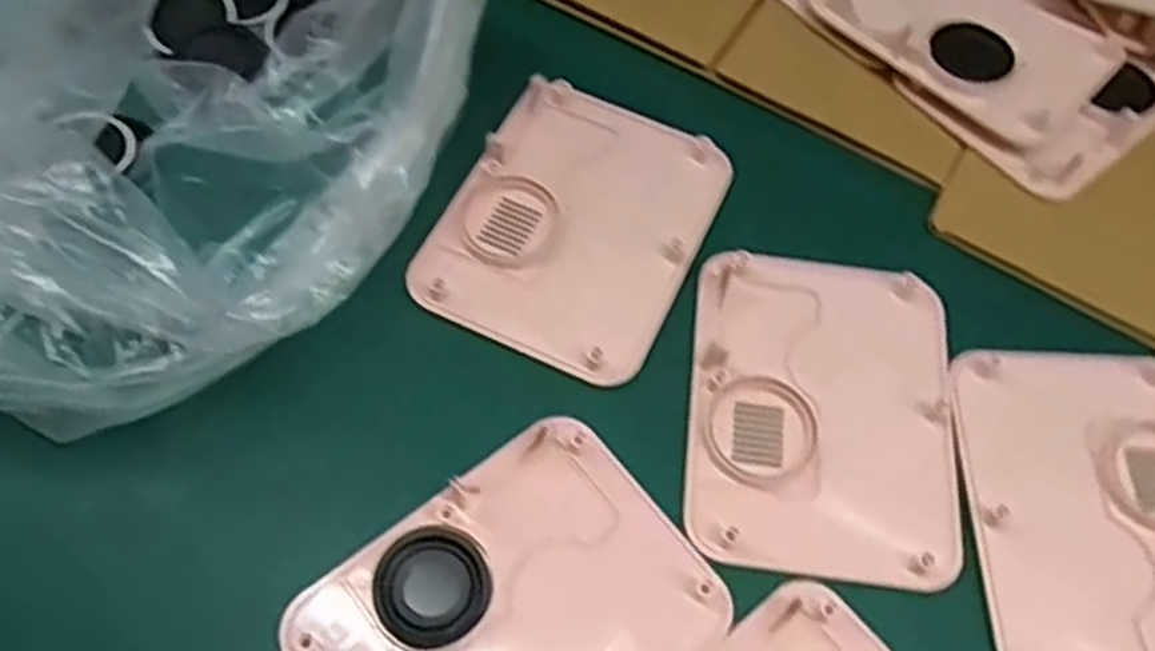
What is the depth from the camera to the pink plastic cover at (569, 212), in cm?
38.5
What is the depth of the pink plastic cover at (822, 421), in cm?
35.2
